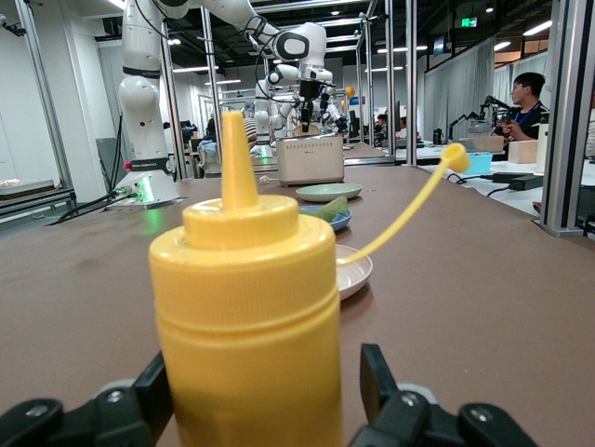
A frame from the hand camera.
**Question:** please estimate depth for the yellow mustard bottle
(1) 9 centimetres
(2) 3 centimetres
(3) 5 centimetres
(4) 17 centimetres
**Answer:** (1) 9 centimetres

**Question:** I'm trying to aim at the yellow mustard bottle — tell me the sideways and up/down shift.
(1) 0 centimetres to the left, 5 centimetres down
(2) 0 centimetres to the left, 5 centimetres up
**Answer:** (2) 0 centimetres to the left, 5 centimetres up

